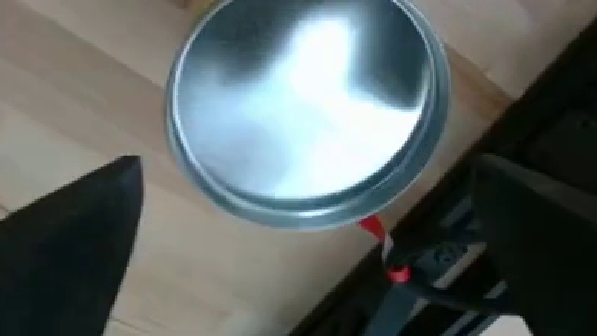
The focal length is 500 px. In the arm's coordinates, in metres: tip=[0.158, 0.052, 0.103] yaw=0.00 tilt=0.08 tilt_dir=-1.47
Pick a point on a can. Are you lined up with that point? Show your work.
Can: pixel (307, 94)
Spot straight below the gripper: (310, 134)
Error right in the picture ≈ -0.001 m
Error up in the picture ≈ 0.011 m
Picture right, in the arm's axes = (cos(yaw), sin(yaw)) = (cos(0.00), sin(0.00)) = (1.000, 0.000)
Picture up, in the arm's axes = (-sin(yaw), cos(yaw)) = (0.000, 1.000)
Move = error right × picture right + error up × picture up = -0.001 × (1.000, 0.000) + 0.011 × (0.000, 1.000) = (-0.001, 0.011) m
Goal = tip + move = (0.158, 0.052) + (-0.001, 0.011) = (0.157, 0.063) m
Distance to move = √((-0.001)² + 0.011²) = 0.011 m
Lined up (within 0.02 m)? 0.011 < 0.02, so yes
